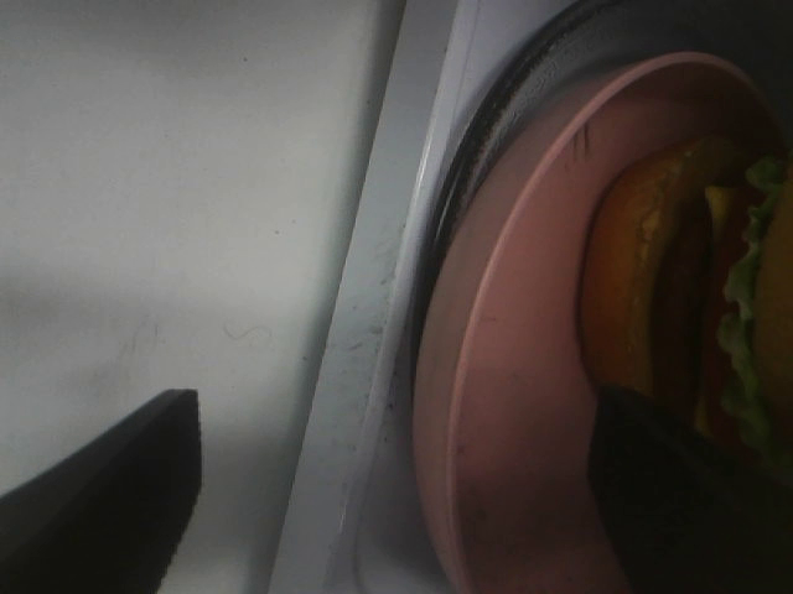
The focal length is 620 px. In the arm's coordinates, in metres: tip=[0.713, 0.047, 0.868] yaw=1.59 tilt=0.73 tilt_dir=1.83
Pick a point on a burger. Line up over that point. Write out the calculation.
Burger: at (669, 272)
Where the gripper would land: (212, 337)
Error right in the image ≈ 0.125 m
Error up in the image ≈ 0.015 m
Image right, in the arm's axes = (cos(yaw), sin(yaw)) = (cos(1.59), sin(1.59)) = (-0.019, 1.000)
Image up, in the arm's axes = (-sin(yaw), cos(yaw)) = (-1.000, -0.019)
Move = error right × image right + error up × image up = 0.125 × (-0.019, 1.000) + 0.015 × (-1.000, -0.019) = (-0.017, 0.125) m
Goal = tip + move = (0.713, 0.047) + (-0.017, 0.125) = (0.696, 0.172) m
Distance to move = √((-0.017)² + 0.125²) = 0.126 m
Lined up already (within 0.02 m)? 0.126 ≥ 0.02, so no
